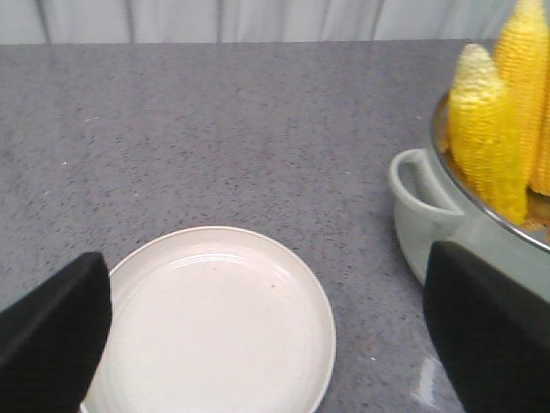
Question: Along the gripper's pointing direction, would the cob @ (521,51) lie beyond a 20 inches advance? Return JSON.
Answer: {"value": false}

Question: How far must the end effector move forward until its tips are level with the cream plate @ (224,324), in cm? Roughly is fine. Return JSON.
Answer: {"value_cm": 22}

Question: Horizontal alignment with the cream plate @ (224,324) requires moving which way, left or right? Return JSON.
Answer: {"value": "left"}

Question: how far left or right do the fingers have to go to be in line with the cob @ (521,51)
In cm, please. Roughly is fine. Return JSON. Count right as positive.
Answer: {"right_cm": 21}

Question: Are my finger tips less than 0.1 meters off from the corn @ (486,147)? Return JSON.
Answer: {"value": false}

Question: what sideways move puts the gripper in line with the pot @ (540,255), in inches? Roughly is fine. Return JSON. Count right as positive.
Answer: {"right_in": 7}

